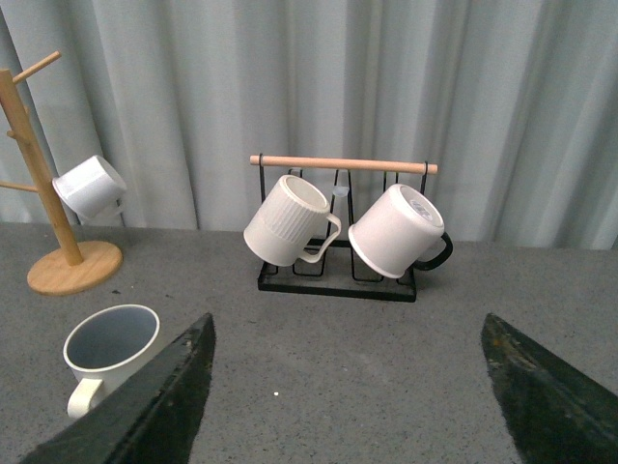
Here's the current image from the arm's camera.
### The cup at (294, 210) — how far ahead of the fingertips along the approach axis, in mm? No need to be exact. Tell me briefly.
Around 345 mm forward.

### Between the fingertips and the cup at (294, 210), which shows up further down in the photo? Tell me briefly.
In the photo, the fingertips appear further down.

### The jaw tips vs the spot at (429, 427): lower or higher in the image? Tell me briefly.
The jaw tips are higher in the image.

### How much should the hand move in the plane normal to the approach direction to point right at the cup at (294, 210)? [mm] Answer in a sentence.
It's 27 mm left and 136 mm down.

